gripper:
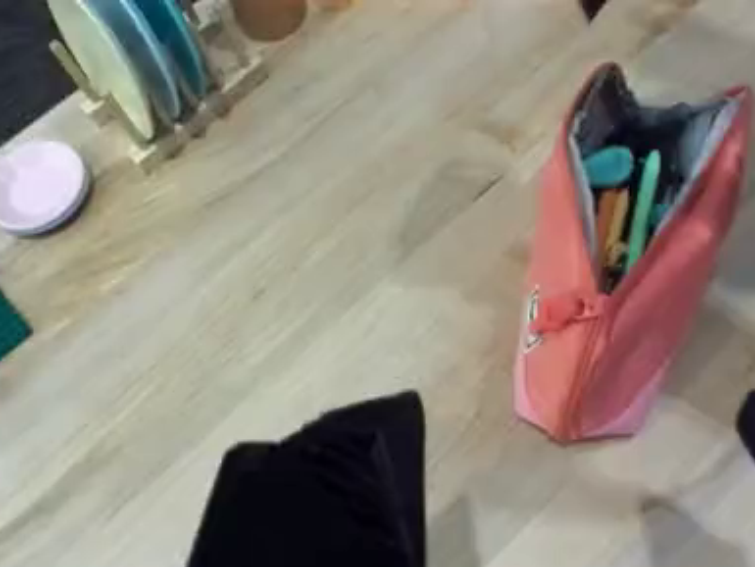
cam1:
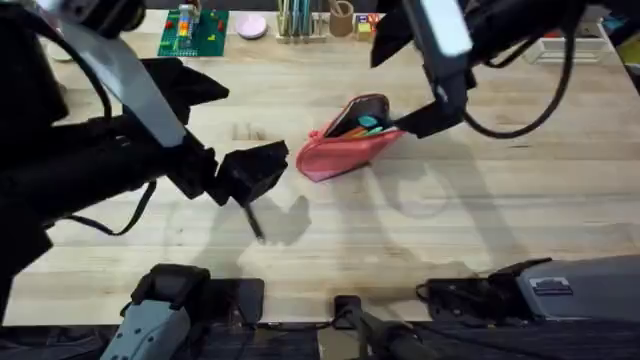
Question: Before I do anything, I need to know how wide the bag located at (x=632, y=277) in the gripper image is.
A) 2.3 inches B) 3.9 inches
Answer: B

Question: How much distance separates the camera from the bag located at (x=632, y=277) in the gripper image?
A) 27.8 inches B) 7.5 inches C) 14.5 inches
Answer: C

